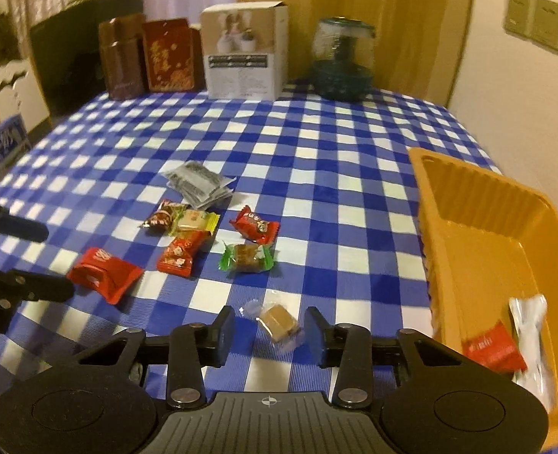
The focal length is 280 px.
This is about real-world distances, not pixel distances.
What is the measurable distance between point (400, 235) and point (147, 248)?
0.809ft

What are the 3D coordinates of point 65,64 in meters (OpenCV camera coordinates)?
(-0.679, -0.547, 0.618)

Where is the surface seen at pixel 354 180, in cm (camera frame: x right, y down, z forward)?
(9.0, -5.6, 32.9)

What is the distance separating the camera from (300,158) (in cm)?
36.0

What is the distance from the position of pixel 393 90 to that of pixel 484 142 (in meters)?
0.250

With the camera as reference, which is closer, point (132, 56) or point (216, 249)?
point (216, 249)

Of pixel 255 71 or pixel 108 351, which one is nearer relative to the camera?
pixel 108 351

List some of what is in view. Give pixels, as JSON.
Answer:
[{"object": "clear-wrapped brown candy", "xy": [277, 322]}]

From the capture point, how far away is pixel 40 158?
367 millimetres

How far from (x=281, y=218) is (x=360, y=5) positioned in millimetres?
526

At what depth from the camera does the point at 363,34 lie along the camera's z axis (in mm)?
412

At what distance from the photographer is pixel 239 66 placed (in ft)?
1.499

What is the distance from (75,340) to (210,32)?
503mm

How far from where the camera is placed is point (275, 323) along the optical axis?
19.1 cm

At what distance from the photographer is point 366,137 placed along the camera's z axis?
0.414 metres

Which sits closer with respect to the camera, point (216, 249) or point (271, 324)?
point (271, 324)

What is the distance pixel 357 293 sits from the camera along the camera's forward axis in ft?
0.722

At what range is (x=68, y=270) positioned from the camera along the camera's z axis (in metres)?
0.221
